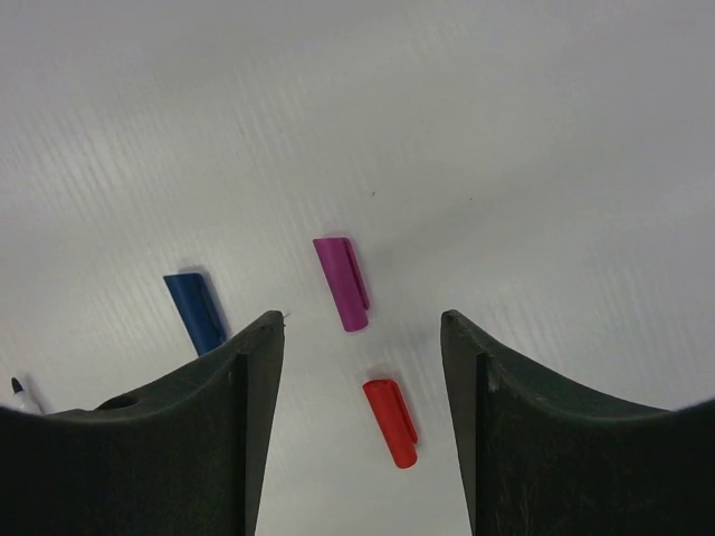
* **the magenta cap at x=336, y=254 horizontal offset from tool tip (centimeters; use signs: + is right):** -1
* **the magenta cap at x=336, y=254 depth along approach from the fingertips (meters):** 0.04
